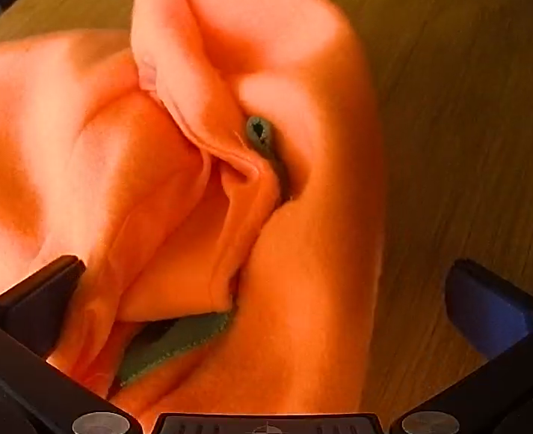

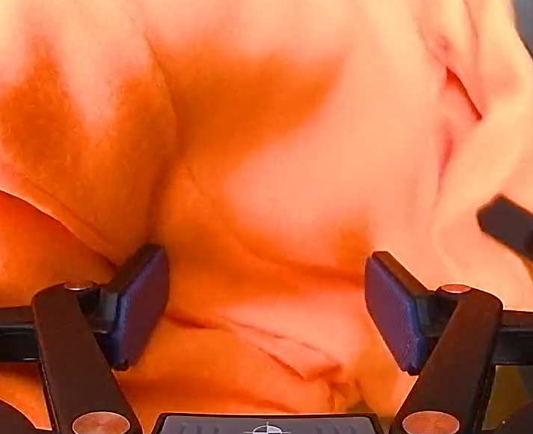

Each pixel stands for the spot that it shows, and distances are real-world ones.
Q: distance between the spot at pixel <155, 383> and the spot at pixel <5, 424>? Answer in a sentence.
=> The estimated distance from the spot at pixel <5, 424> to the spot at pixel <155, 383> is 9.2 centimeters.
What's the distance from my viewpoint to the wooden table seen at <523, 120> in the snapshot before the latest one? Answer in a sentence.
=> From the lens, the wooden table seen at <523, 120> in the snapshot before the latest one is about 18.0 centimeters away.
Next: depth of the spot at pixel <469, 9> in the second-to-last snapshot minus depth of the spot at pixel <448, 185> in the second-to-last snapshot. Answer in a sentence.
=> The spot at pixel <469, 9> in the second-to-last snapshot sits deeper in the scene than the spot at pixel <448, 185> in the second-to-last snapshot, by 4.6 centimeters.
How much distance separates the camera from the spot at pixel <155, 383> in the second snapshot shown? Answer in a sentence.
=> The distance from the camera to the spot at pixel <155, 383> in the second snapshot shown comes out to 15.3 centimeters.
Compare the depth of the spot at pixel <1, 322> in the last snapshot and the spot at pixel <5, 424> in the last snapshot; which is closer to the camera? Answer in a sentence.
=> In the depth comparison of the spot at pixel <1, 322> in the last snapshot and the spot at pixel <5, 424> in the last snapshot, the closer one is the spot at pixel <5, 424> in the last snapshot.
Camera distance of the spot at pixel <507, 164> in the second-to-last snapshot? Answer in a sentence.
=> By my estimate, the spot at pixel <507, 164> in the second-to-last snapshot is 17.2 centimeters from the camera.
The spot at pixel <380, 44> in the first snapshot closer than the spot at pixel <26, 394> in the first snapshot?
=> no
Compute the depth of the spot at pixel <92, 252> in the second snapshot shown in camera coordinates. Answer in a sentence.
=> The distance between the lens and the spot at pixel <92, 252> in the second snapshot shown is 14.1 centimeters.
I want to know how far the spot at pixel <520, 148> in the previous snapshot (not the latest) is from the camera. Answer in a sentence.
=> The range from the camera to the spot at pixel <520, 148> in the previous snapshot (not the latest) is 17.4 centimeters.
